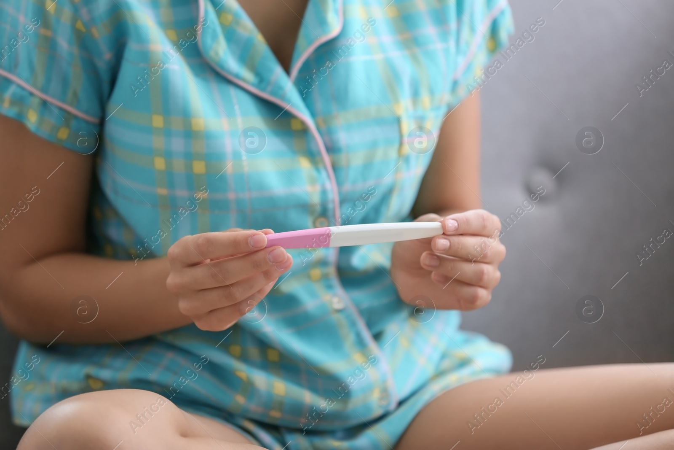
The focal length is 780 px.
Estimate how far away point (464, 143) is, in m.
0.724
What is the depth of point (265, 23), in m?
0.638
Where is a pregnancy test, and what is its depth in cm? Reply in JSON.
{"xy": [354, 234], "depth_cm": 54.7}
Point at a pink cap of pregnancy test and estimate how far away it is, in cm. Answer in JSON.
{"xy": [301, 238], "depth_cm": 53.8}
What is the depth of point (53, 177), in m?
0.597
